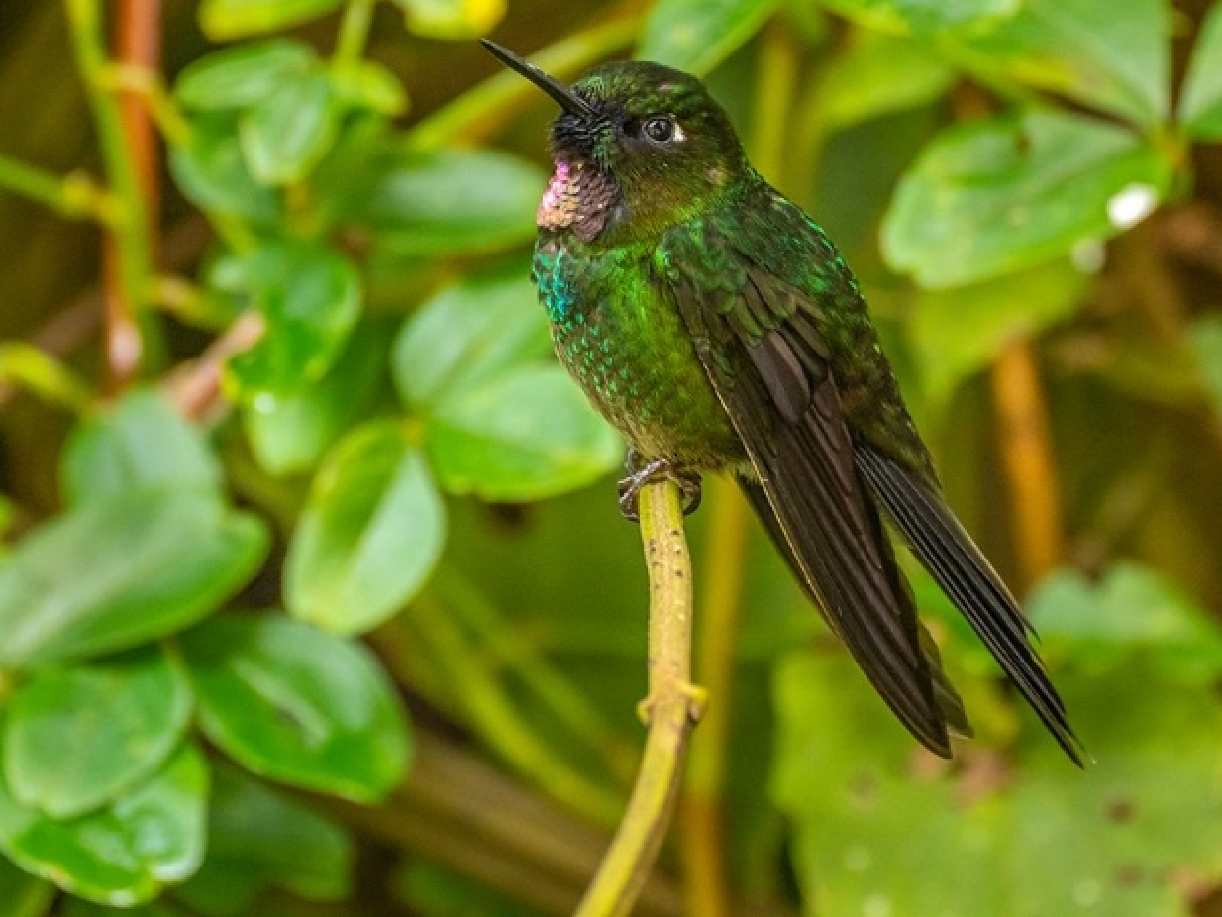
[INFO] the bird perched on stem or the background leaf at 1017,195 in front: The bird perched on stem
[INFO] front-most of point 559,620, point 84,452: Point 84,452
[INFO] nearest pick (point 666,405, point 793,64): Point 666,405
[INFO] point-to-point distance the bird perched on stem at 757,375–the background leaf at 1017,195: 0.064 metres
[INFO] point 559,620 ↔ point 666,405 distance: 0.133 metres
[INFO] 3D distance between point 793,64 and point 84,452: 0.111 metres
